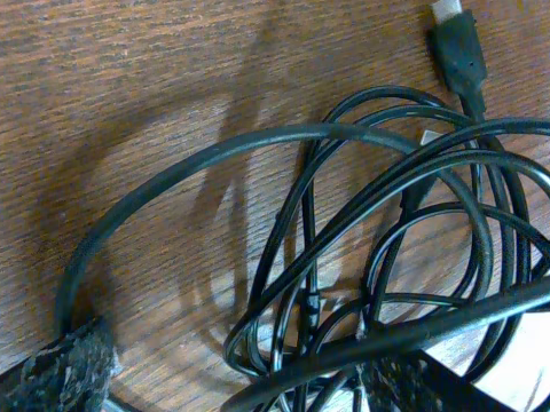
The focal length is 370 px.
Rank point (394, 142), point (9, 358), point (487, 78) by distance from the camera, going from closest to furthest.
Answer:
1. point (9, 358)
2. point (394, 142)
3. point (487, 78)

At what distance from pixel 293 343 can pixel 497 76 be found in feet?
0.419

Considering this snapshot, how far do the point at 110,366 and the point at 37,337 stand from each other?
2.0cm

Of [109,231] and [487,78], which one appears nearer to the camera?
[109,231]

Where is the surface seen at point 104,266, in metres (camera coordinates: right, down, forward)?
(-0.043, 0.015, 0.091)

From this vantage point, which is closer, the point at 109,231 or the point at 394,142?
the point at 109,231

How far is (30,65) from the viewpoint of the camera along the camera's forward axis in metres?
0.074

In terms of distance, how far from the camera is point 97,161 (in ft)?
0.279

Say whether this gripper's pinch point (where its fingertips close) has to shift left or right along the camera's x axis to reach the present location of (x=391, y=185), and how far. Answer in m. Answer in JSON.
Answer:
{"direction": "right", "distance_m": 0.041}

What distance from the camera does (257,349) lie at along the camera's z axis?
0.377ft

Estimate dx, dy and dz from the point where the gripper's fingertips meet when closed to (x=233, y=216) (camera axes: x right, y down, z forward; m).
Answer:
(-0.003, -0.031, 0.011)

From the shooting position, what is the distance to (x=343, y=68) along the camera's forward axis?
11.4cm

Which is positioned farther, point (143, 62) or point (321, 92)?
point (321, 92)

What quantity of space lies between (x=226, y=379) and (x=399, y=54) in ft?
0.389

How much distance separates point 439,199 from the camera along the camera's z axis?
0.483 ft

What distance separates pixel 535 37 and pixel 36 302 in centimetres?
19.9

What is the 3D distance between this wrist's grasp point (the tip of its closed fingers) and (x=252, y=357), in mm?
24

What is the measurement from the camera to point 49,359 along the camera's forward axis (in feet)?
0.215

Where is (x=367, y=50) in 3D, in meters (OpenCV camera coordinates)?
(0.028, -0.048, 0.117)

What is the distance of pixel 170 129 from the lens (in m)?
0.092

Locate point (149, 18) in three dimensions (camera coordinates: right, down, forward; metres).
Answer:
(-0.029, -0.044, 0.084)

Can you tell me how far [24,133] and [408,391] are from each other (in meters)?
0.098

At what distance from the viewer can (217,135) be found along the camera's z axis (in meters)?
0.099

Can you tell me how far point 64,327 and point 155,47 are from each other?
0.237 ft

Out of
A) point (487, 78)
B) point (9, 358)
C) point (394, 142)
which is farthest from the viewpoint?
point (487, 78)

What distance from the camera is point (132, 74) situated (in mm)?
85

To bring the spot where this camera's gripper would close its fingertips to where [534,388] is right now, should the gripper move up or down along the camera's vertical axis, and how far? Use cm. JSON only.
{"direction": "down", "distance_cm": 7.2}
